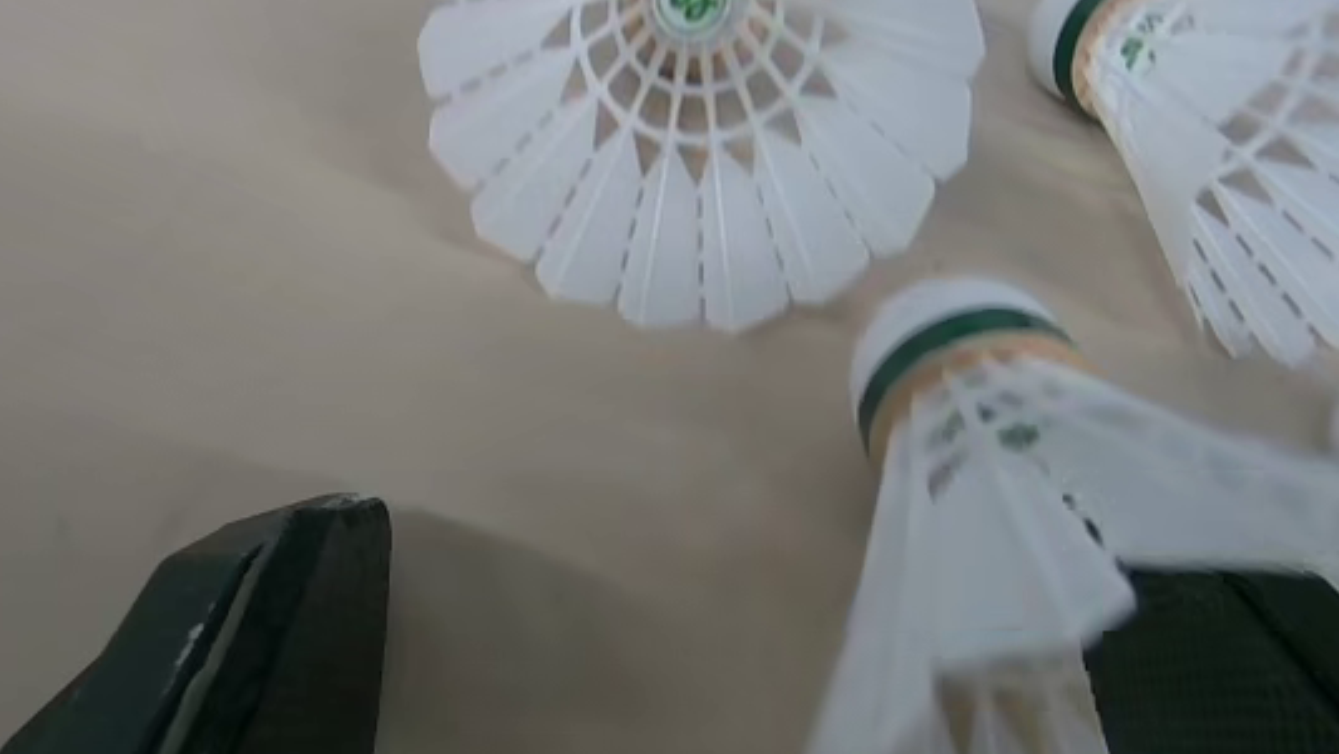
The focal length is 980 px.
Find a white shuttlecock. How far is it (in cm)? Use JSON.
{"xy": [702, 46], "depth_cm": 12.9}
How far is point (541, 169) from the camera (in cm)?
13.2
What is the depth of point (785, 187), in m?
0.129
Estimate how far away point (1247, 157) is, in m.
0.141
